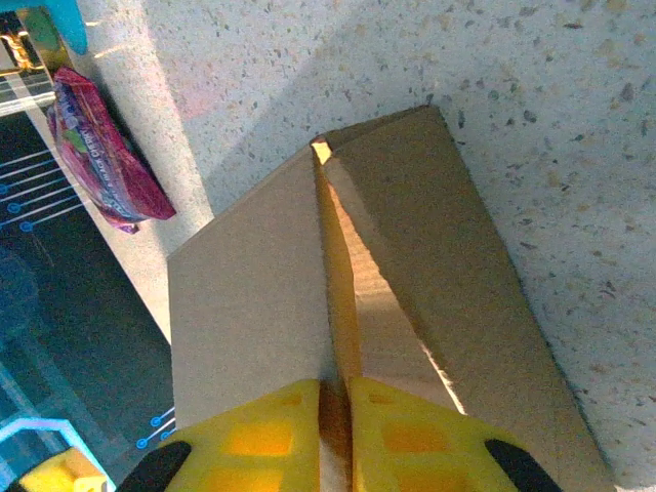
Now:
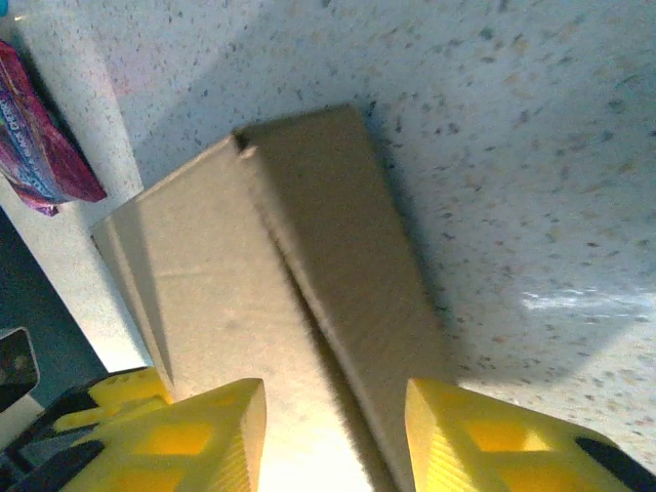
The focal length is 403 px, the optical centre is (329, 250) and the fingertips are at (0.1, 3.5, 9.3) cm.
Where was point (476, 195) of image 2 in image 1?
[562, 196]
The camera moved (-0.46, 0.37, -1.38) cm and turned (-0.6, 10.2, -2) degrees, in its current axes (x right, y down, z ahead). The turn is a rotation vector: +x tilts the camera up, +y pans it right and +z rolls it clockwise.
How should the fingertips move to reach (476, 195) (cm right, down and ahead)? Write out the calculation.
In image 1: (562, 196)
Lens distortion: small
Without the rotation = (562, 196) rotated by (0.6, -10.2, 2) degrees = (476, 203)
Disparity in y = 203 - 195 = 8 px, too small to triangulate
Estimated depth ≈ 11.9 cm
Right of the camera = (x - centre x) * depth / focal length = (476 - 329) * 11.9 / 403 = 4.3 cm
Down from the camera = (y - centre y) * depth / focal length = (195 - 250) * 11.9 / 403 = -1.6 cm
From the fingertips = (right, down, depth) - fingertips = (4.3, -1.6, 11.9) - (0.1, 3.5, 9.3) = (4.2, -5.1, 2.6) cm
Is that point where the fingertips would close? no
